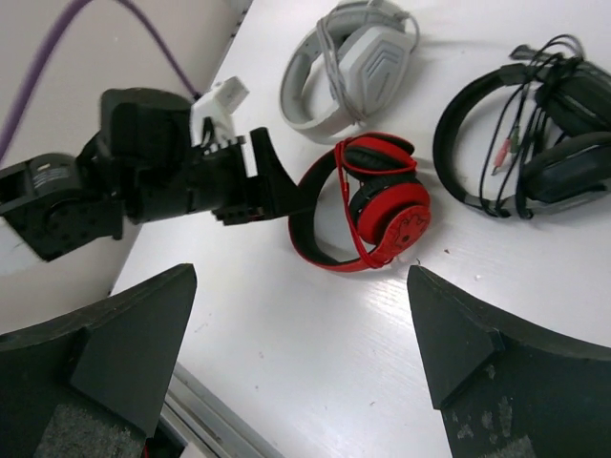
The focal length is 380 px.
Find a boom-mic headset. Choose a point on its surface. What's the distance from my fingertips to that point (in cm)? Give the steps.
Where the fingertips would meet: pixel (299, 274), depth ≈ 14.9 cm
Boom-mic headset: pixel (565, 176), depth ≈ 31.4 cm
Ahead = object depth − fingertip depth = 31.4 − 14.9 = 16.5 cm
Right of the fingertips ≈ 21.9 cm
Down from the fingertips ≈ -6.2 cm
Distance = √(ahead² + right² + down²) = √(16.5² + 21.9² + (-6.2)²) = 28.1 cm
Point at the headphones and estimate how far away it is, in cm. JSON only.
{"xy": [387, 212], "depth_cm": 38.4}
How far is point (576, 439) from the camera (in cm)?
5.9
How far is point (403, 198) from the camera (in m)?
0.383
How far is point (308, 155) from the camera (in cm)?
56.3
